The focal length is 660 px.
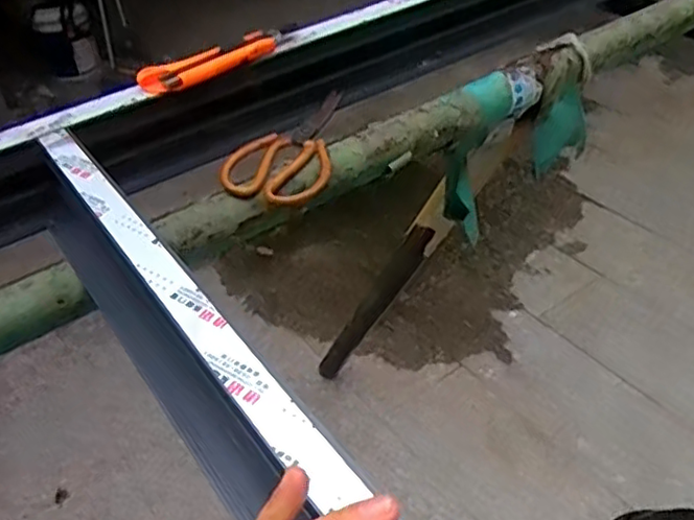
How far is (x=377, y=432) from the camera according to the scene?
1646 millimetres

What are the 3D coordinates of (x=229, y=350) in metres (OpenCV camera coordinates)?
(-0.066, 0.051, 0.367)

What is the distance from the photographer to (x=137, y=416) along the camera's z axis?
1.647m

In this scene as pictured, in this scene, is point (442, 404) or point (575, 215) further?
point (575, 215)

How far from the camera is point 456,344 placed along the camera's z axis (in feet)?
6.098

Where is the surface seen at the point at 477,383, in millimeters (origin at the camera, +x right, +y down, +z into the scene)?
(342, 327, 1759)

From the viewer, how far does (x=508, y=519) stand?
148.5 cm

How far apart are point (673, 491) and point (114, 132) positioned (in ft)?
4.760

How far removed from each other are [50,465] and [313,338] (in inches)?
29.41

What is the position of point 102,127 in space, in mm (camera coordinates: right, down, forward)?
(-220, -119, 583)

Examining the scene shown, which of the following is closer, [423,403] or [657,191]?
[423,403]

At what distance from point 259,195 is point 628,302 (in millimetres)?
1589

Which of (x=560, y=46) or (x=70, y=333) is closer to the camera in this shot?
(x=560, y=46)

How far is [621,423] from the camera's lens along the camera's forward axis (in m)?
1.635

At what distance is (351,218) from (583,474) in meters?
0.989

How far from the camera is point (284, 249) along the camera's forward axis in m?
2.074

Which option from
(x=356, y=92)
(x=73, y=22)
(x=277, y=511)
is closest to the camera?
(x=277, y=511)

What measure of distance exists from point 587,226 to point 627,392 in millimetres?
688

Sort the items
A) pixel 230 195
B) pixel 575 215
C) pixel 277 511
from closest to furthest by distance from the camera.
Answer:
pixel 277 511, pixel 230 195, pixel 575 215

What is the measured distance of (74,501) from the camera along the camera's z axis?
5.017 ft

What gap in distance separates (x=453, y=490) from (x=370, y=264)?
80.3cm

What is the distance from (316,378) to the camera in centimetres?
175.8

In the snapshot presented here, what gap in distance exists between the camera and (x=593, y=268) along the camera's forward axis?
2047 mm
